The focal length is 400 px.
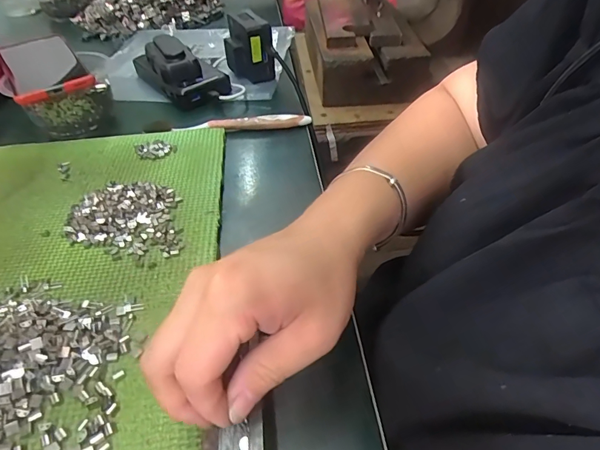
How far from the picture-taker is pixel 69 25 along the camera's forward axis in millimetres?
784

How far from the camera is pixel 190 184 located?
369 mm

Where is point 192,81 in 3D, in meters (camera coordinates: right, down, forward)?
(-0.132, -0.176, 0.492)

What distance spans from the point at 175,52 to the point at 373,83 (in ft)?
0.809

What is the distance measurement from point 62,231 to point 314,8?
0.469 metres

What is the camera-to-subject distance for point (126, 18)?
695 millimetres

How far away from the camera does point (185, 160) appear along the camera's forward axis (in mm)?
395

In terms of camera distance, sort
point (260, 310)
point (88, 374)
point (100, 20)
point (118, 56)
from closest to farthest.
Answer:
point (260, 310) < point (88, 374) < point (118, 56) < point (100, 20)

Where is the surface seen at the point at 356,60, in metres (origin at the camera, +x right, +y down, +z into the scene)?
(0.066, -0.192, 0.469)

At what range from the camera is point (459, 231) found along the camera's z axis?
0.606 ft

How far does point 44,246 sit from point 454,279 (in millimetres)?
308

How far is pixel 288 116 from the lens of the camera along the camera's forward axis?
0.446 metres

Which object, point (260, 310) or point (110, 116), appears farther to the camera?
point (110, 116)

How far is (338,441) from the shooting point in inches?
8.40

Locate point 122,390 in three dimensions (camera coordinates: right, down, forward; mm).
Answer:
(-102, 95, 230)

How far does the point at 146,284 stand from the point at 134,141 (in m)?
0.205

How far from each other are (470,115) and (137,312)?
10.62 inches

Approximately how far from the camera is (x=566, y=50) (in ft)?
0.690

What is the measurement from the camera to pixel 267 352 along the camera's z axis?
0.603 feet

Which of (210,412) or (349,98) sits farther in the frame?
(349,98)

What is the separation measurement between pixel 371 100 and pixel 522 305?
1.298ft

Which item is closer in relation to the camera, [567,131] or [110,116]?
[567,131]

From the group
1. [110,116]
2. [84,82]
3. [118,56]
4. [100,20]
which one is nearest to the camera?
[84,82]
